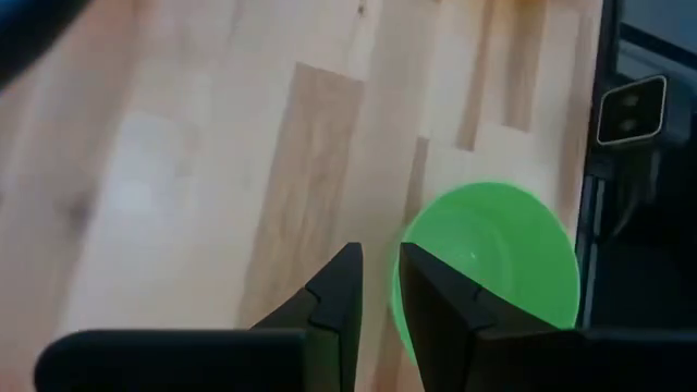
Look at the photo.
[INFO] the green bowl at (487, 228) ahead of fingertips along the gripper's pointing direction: 12.5 centimeters
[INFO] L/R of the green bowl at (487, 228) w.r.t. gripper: right
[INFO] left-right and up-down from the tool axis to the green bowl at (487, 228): right by 8.3 centimeters, then down by 4.6 centimeters
